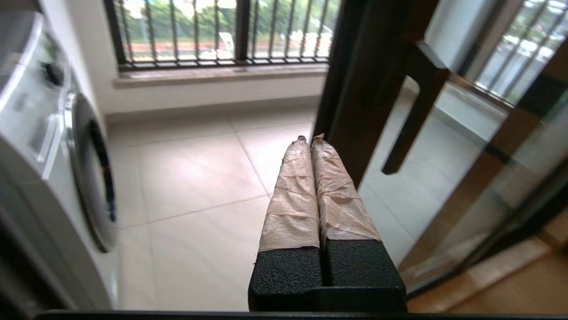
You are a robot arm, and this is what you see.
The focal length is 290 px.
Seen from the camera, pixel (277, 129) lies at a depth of 2.25 metres.
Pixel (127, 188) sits 1.62 metres from the camera.
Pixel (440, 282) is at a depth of 1.16 metres.
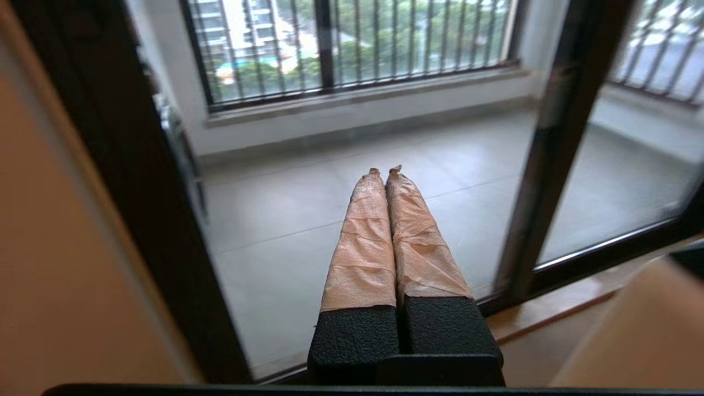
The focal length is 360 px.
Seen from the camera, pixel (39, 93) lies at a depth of 0.48 metres.
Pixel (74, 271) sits 0.56 metres from the camera.
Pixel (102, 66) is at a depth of 0.50 metres.
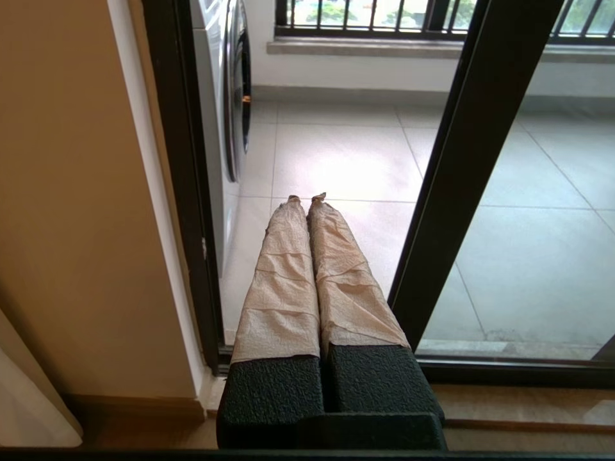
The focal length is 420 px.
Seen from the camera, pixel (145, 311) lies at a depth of 0.78 metres.
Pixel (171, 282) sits 0.72 metres from the camera.
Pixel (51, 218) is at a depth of 0.64 metres.
